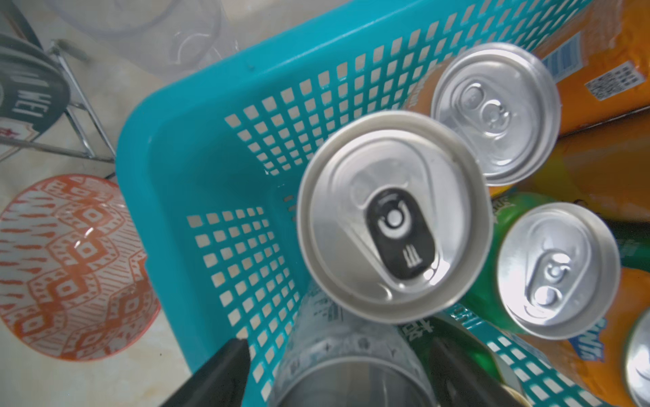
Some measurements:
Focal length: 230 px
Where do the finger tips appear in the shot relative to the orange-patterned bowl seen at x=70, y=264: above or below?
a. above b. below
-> b.
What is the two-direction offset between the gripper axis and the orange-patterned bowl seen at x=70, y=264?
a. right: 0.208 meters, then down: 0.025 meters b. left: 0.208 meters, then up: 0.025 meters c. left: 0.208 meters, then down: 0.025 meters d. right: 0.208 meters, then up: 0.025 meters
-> c.
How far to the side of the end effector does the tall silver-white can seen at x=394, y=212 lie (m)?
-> right: 0.017 meters
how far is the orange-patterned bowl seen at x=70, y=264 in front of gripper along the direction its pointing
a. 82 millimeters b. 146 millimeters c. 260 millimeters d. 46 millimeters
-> a.
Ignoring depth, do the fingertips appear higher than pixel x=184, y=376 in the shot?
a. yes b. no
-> a.
